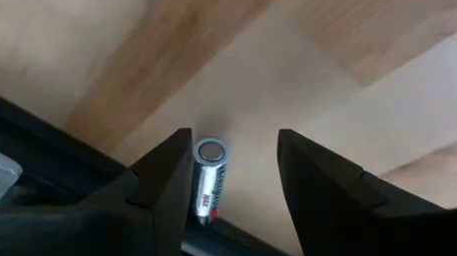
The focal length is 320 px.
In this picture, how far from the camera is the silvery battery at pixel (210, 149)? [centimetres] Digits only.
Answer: 13.1
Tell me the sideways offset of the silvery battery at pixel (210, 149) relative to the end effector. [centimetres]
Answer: left 0.8
